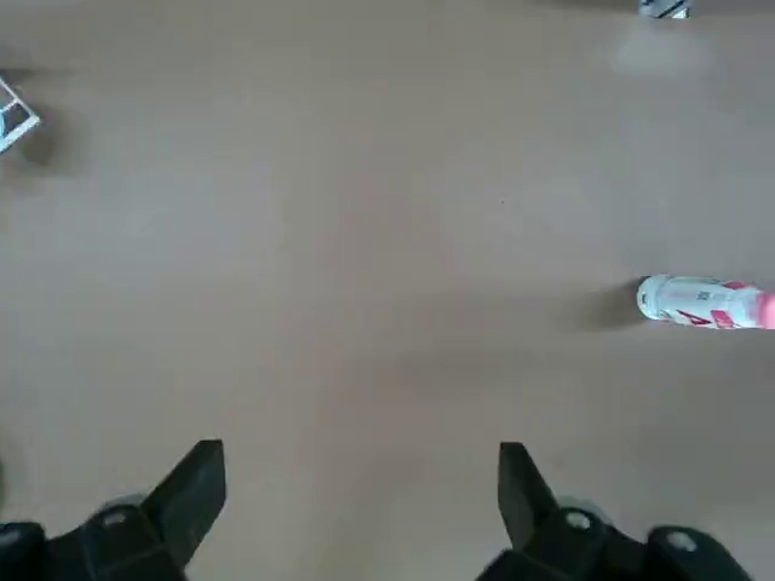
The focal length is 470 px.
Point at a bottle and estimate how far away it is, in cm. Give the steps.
Position in the image: (709, 303)
Edge pixels: (704, 327), (708, 277)
Apparent size = sqrt((708 - 704)^2 + (327 - 277)^2) = 50 px
Actual size: about 6.4 cm
Depth = focal length * actual size / apparent size = 470 * 6.4 / 50 = 60.2 cm
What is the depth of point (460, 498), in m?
0.689
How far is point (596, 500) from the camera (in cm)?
72.0
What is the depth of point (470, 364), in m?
0.673
